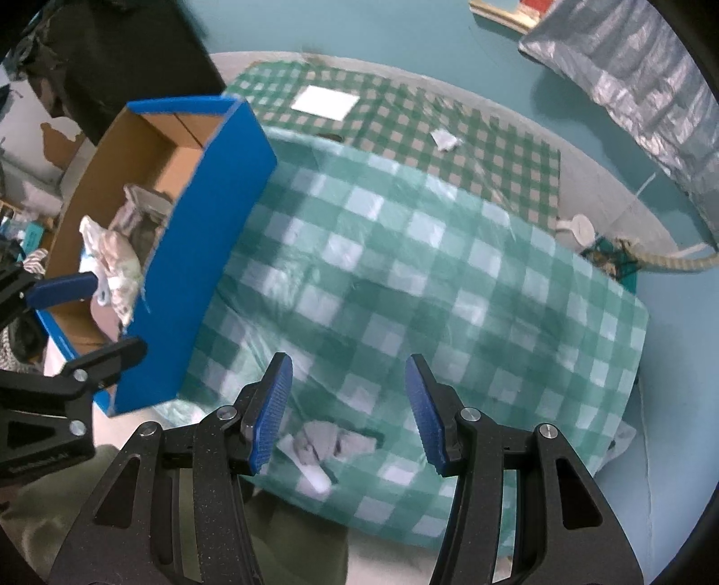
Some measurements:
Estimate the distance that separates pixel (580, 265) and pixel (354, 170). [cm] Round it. 29
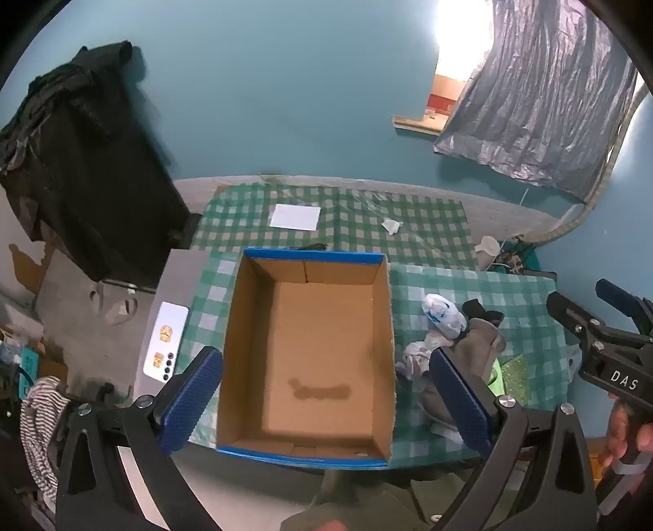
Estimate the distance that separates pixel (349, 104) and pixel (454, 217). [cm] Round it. 64
